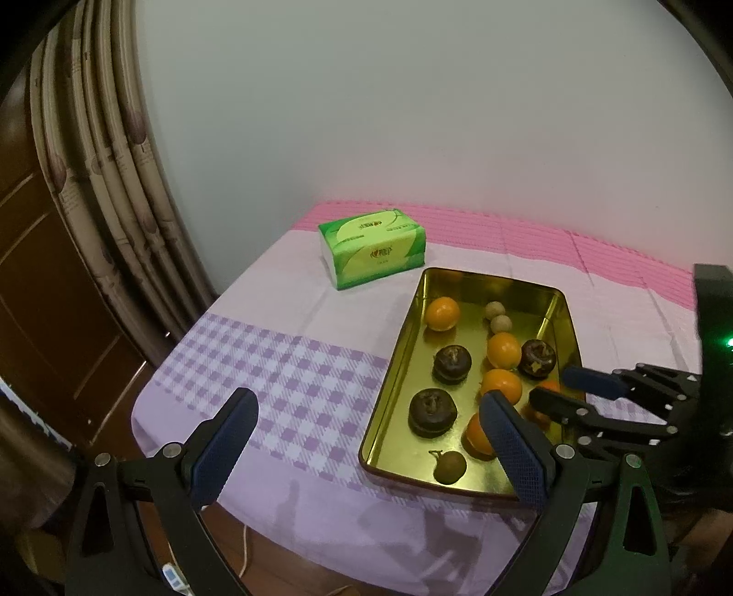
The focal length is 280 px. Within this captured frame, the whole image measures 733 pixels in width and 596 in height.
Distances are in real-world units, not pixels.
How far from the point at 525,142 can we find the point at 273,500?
0.632m

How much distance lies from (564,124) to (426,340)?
0.470 m

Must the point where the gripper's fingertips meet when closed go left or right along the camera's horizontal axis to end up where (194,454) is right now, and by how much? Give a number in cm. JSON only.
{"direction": "left", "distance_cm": 5.0}

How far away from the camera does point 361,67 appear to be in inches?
15.42

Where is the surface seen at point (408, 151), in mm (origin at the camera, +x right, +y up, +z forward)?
(82, 315, 495)

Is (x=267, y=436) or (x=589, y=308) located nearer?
(x=267, y=436)

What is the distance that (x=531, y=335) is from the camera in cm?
28.9

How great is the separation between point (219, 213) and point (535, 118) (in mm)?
900

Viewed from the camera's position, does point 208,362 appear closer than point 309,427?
No

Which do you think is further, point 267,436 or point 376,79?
point 376,79

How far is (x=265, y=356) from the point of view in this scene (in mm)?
308

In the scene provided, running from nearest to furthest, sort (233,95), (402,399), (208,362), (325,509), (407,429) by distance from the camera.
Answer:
(325,509), (407,429), (402,399), (208,362), (233,95)

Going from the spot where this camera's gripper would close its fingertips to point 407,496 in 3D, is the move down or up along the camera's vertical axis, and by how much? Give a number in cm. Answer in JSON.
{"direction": "down", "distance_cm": 11.3}

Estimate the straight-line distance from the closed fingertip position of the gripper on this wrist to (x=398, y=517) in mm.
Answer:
137

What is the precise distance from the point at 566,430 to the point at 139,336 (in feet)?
3.870

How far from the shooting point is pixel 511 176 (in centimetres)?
44.8

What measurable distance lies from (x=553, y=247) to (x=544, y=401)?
0.386 metres

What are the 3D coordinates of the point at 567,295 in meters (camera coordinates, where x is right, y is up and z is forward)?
(0.287, 0.022, 0.332)

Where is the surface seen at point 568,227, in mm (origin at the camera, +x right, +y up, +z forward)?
(416, 172, 458)

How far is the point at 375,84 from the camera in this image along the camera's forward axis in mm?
411

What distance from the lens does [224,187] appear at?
2.331 feet

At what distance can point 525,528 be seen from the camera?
0.148m

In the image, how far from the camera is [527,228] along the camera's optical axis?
1.554 ft

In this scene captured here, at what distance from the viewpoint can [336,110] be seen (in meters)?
0.474

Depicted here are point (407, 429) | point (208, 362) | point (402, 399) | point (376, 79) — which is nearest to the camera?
point (407, 429)

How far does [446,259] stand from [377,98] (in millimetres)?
347

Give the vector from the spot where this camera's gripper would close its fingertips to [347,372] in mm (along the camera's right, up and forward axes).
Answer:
(-21, -28, 152)
